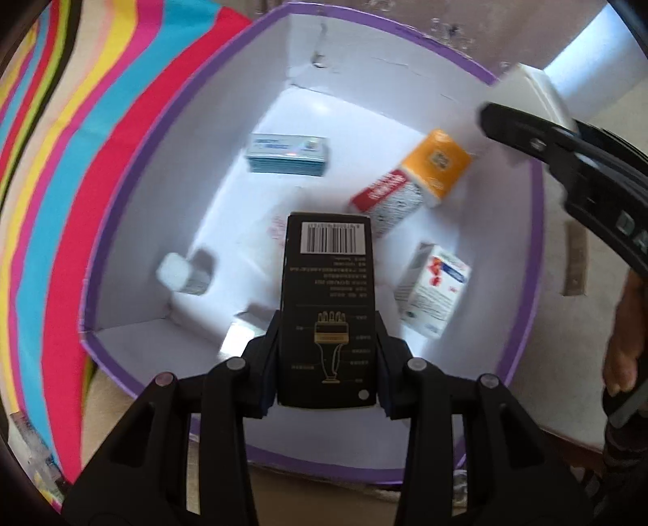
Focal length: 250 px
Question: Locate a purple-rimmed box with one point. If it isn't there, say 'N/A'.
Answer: [536, 226]

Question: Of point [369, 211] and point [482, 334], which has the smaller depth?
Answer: The nearer one is point [482, 334].

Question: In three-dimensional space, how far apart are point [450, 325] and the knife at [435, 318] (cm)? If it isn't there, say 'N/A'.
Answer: N/A

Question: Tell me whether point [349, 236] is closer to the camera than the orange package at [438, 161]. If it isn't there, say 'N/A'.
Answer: Yep.

